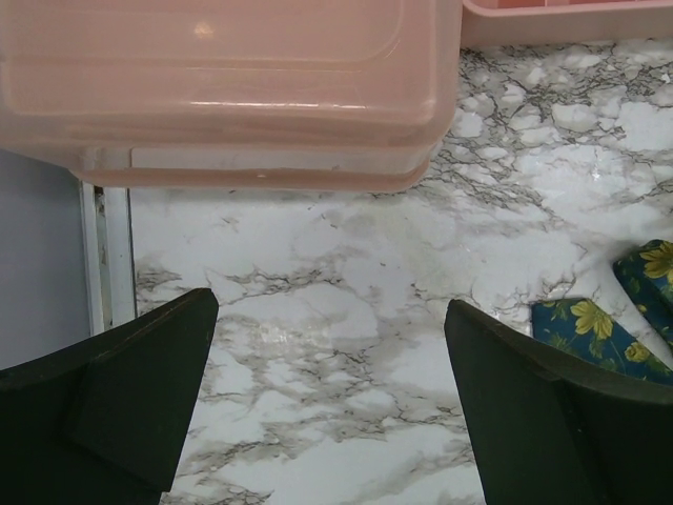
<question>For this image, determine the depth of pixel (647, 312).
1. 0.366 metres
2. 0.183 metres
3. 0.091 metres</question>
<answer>1. 0.366 metres</answer>
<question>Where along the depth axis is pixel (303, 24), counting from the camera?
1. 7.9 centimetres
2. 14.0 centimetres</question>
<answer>2. 14.0 centimetres</answer>
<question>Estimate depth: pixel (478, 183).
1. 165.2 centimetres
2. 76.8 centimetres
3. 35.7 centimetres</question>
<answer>3. 35.7 centimetres</answer>
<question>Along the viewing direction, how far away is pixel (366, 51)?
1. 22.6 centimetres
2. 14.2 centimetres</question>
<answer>2. 14.2 centimetres</answer>
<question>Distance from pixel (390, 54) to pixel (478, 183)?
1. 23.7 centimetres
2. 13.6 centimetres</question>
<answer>1. 23.7 centimetres</answer>
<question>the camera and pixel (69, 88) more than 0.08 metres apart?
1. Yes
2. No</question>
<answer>1. Yes</answer>
